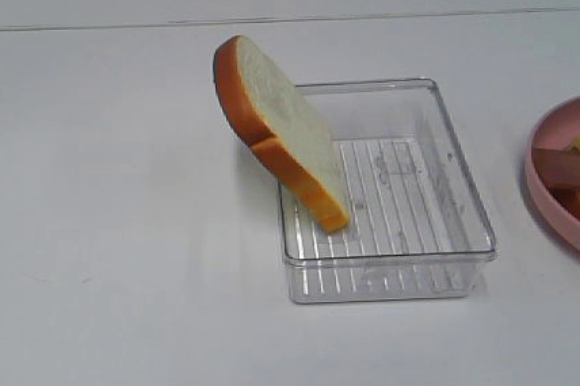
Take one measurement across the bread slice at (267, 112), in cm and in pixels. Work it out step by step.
Physical size ≈ 14.4 cm
Endpoints: (215, 52), (348, 204)
Size in pixels = √((348 − 215)² + (204 − 52)²) = 202 px
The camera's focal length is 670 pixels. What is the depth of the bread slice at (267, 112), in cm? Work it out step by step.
Depth = focal length × physical size / size in pixels = 670 × 14.4 / 202 = 47.8 cm
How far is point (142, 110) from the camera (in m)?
0.61
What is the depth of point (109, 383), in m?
0.42
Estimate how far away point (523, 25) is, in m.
0.68
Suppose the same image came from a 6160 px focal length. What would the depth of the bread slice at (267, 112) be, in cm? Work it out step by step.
Depth = focal length × physical size / size in pixels = 6160 × 14.4 / 202 = 439.1 cm
